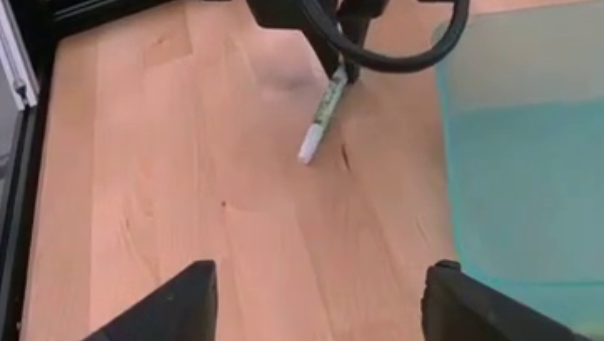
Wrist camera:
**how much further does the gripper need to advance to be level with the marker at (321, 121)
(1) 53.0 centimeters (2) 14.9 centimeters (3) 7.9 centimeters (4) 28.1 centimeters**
(4)

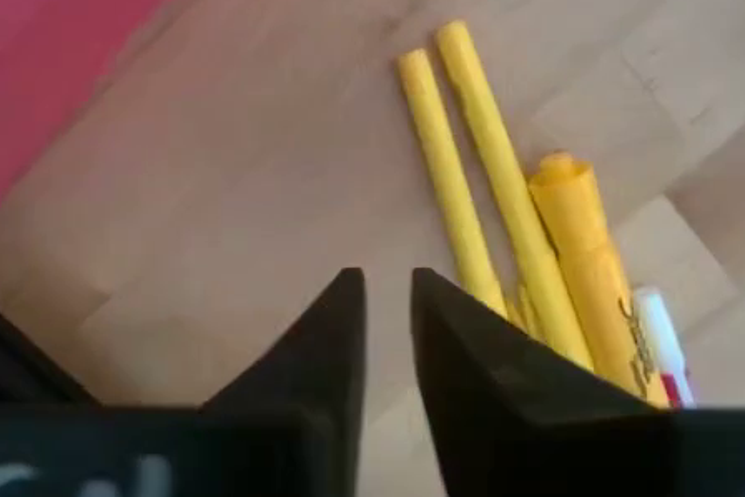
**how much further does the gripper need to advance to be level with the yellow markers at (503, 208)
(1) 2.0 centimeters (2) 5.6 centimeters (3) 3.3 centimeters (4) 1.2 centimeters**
(2)

